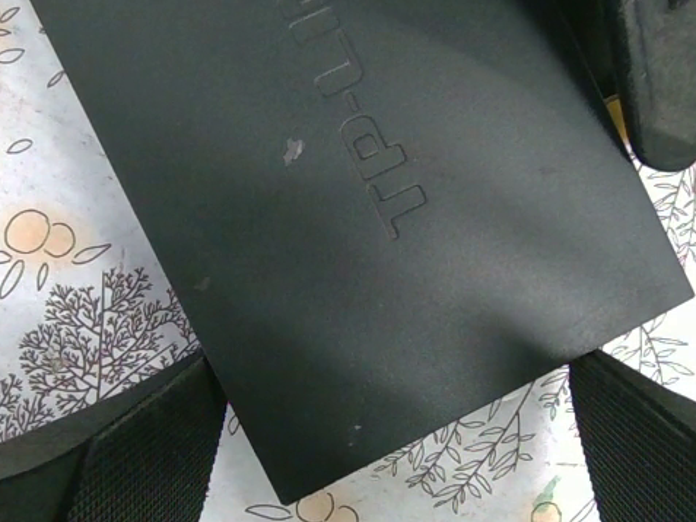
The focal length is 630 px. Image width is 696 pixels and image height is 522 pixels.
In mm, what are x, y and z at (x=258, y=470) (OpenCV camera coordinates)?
(-21, 51, 156)

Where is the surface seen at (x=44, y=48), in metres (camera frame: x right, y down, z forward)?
(-0.072, -0.051, 0.158)

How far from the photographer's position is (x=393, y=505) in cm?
15.5

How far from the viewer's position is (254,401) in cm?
12.9

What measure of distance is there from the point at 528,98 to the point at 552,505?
0.331 ft

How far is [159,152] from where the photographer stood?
0.130 metres

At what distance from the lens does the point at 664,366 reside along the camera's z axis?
6.07 inches

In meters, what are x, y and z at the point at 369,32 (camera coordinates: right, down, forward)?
(0.005, -0.047, 0.130)

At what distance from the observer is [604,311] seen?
0.418 ft

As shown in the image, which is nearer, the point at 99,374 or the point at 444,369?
the point at 444,369

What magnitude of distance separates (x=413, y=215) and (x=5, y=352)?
0.104m

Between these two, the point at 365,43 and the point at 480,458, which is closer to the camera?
the point at 365,43

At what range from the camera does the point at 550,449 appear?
0.155 metres

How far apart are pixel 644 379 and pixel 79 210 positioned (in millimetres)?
132

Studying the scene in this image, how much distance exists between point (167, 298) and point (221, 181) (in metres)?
0.041

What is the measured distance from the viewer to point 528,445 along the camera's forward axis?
0.155 meters

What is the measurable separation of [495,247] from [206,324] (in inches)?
2.40

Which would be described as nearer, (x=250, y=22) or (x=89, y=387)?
(x=250, y=22)

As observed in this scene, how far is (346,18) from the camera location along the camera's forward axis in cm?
13.0

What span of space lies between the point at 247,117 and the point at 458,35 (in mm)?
47

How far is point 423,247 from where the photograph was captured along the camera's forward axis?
12.8 centimetres
